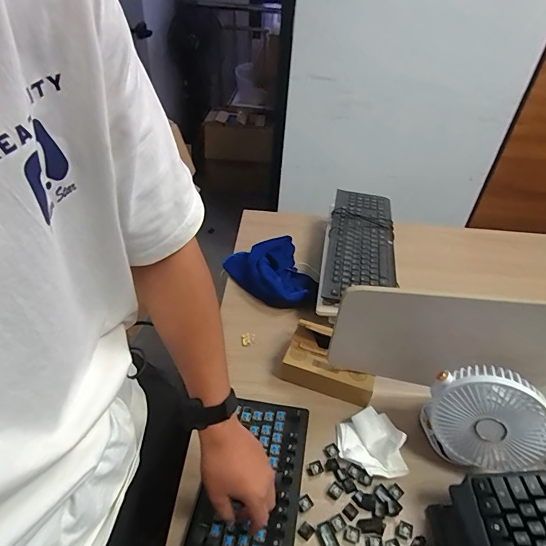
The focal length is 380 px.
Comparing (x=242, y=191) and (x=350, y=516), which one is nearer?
(x=350, y=516)

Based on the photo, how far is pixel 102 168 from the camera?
0.937 feet

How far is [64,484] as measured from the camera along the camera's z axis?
31.9 cm

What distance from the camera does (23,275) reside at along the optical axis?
243 mm

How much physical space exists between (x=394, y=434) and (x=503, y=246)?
78.3 centimetres

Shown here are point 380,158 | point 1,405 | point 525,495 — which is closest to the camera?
point 1,405

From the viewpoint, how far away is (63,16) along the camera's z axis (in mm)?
224

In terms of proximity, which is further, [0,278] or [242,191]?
[242,191]

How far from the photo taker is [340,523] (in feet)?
1.736

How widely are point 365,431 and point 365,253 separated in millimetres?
387

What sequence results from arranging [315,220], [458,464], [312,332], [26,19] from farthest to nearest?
[315,220], [312,332], [458,464], [26,19]

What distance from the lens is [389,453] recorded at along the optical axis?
0.570m

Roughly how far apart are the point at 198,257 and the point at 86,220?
135 mm

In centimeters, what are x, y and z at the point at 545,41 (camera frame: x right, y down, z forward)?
(103.0, -87.6, 143.2)

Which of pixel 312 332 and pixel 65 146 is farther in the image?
pixel 312 332

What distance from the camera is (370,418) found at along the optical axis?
0.627 metres

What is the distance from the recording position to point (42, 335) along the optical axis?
0.896 ft

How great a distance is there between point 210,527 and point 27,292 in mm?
419

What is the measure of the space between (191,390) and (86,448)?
12.5 cm

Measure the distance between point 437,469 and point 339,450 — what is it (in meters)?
0.156

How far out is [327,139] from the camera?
5.925 ft

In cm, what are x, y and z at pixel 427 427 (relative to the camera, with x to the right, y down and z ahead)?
(26.0, 25.9, 63.6)

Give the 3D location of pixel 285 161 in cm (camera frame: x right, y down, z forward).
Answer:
(6.6, -57.1, 193.7)
